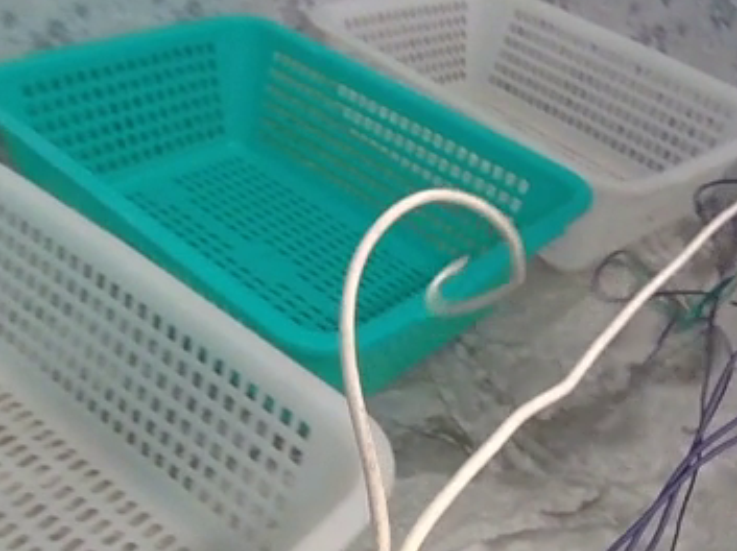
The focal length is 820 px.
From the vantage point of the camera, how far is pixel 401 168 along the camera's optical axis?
2.015ft

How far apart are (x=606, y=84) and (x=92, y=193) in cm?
52.4

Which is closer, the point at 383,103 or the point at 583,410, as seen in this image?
the point at 583,410

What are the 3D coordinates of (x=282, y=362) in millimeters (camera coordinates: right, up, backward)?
(-37, -38, -354)

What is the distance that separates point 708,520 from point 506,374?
147 millimetres

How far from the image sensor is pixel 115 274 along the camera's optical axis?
1.301 ft

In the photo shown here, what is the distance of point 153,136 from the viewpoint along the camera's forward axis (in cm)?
64.8

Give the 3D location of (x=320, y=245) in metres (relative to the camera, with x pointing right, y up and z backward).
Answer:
(-0.036, 0.022, -0.611)

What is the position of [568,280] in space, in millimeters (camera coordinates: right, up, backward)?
(153, -4, -626)

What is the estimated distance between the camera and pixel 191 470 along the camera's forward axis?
1.286 feet

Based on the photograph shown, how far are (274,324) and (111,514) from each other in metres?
0.126

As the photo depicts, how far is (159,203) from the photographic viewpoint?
62.5cm

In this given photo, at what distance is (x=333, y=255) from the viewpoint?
601 millimetres

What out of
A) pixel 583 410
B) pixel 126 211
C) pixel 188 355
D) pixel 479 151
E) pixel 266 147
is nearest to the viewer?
pixel 188 355

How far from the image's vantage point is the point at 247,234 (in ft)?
1.995

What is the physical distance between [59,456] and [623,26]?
66.3 centimetres

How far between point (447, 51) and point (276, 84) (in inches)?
9.49

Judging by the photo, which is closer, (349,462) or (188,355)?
(349,462)

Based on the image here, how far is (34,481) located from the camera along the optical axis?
0.404 metres

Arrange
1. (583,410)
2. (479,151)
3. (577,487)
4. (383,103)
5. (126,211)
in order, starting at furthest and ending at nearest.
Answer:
(383,103) > (479,151) > (583,410) > (577,487) > (126,211)

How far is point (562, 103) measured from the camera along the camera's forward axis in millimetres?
816

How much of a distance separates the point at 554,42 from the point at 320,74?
28.9 cm
